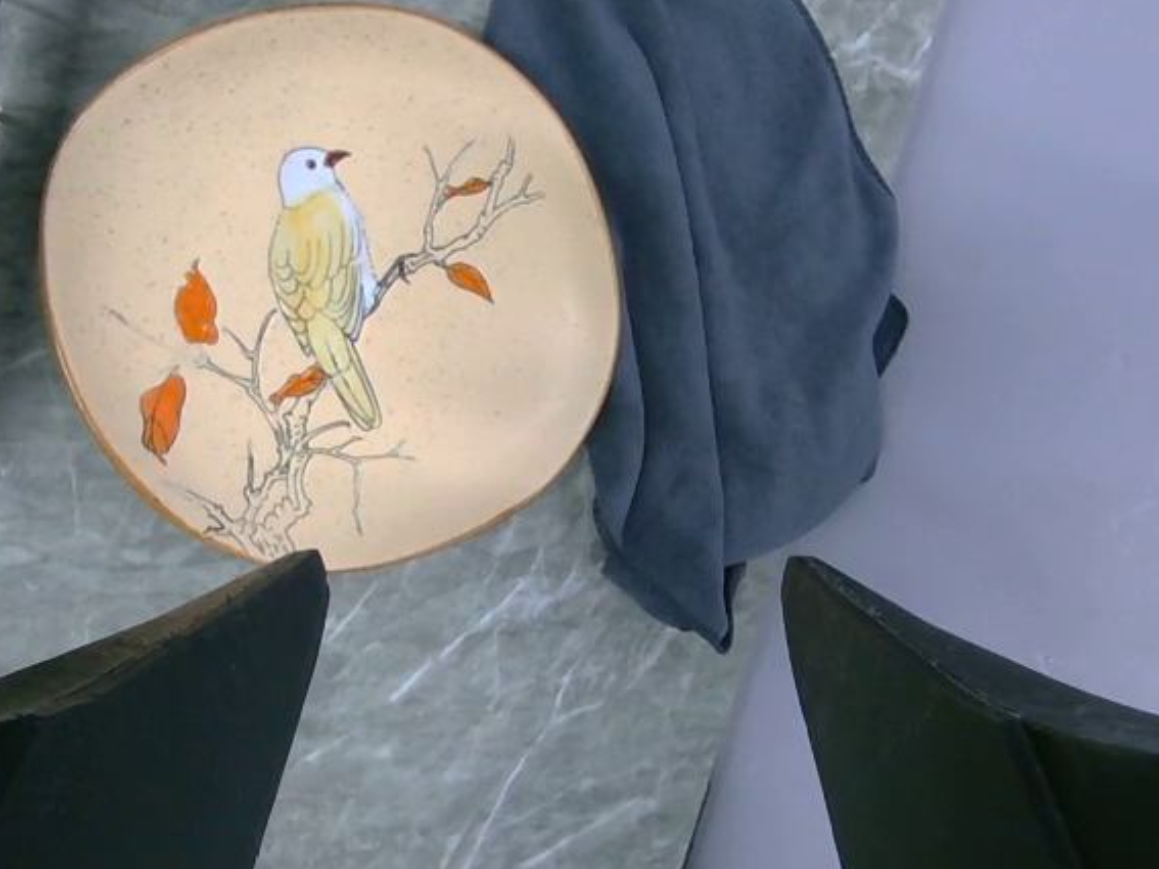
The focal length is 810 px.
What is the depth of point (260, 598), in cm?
12.1
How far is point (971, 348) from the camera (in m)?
0.383
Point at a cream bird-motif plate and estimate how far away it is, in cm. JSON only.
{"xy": [332, 293], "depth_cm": 30.1}
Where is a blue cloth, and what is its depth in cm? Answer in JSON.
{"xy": [696, 93], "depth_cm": 34.1}
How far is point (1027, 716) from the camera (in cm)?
7.5
